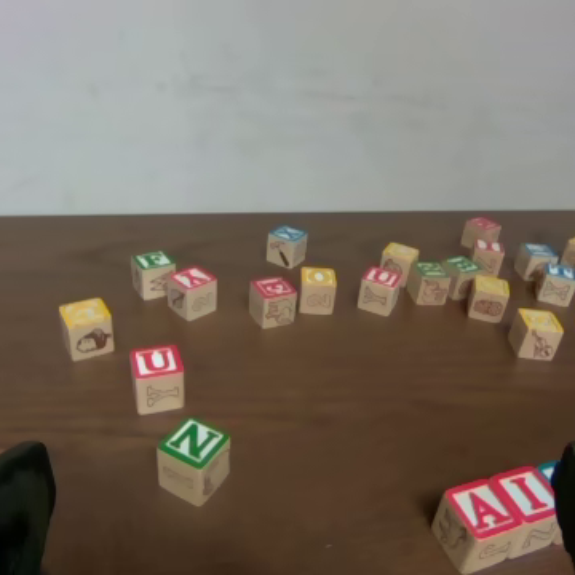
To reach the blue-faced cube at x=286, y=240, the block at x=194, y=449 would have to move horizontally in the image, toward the right.
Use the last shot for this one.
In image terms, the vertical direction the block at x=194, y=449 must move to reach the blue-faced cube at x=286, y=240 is up.
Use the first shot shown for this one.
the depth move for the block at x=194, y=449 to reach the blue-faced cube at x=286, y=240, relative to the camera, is farther
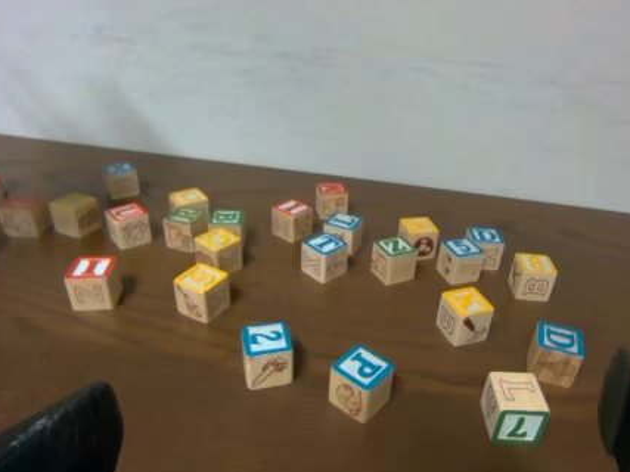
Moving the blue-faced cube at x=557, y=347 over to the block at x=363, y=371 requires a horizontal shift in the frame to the left.
